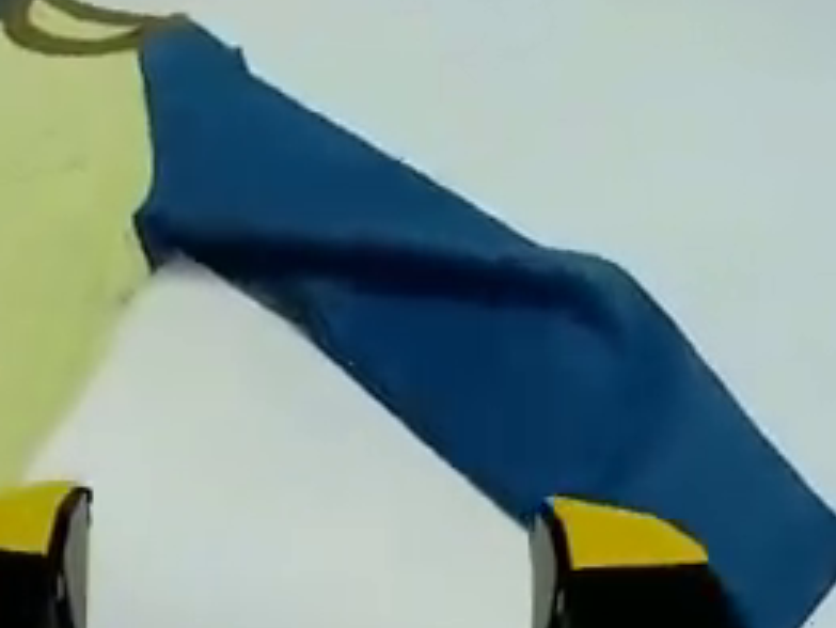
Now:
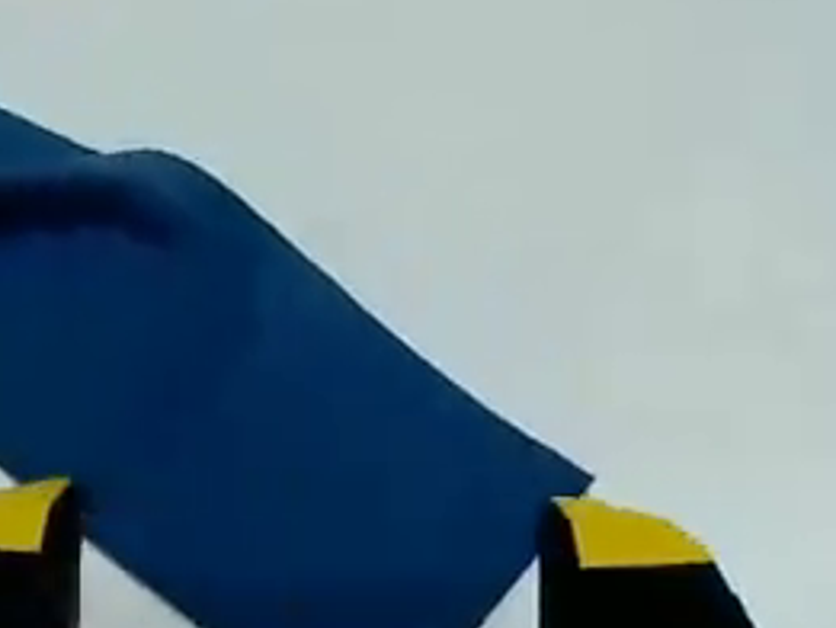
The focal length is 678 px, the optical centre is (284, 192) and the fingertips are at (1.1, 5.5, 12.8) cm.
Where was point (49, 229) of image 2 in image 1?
[512, 306]
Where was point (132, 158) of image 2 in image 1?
[580, 259]
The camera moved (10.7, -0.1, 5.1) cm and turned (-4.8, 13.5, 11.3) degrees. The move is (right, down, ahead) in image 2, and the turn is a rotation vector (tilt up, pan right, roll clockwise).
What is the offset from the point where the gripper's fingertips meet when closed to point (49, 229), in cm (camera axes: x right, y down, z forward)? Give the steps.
Match in image 1: (512, 306)
Lens distortion: too large to triangulate
Estimated depth ≈ 20.4 cm
Right of the camera ≈ -7.4 cm
Down from the camera ≈ 1.1 cm
Offset = (right, down, depth) - fingertips = (-7.4, 1.1, 20.4) - (1.1, 5.5, 12.8) = (-8.5, -4.4, 7.6) cm
Between the fingers? no
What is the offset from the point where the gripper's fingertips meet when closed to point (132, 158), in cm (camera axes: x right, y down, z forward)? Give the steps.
Match in image 1: (580, 259)
Lens distortion: too large to triangulate
Estimated depth ≈ 21.7 cm
Right of the camera = (x - centre x) * depth / focal length = (132 - 284) * 21.7 / 678 = -4.9 cm
Down from the camera = (y - centre y) * depth / focal length = (158 - 192) * 21.7 / 678 = -1.1 cm
Offset = (right, down, depth) - fingertips = (-4.9, -1.1, 21.7) - (1.1, 5.5, 12.8) = (-6.0, -6.6, 8.9) cm
Between the fingers? no
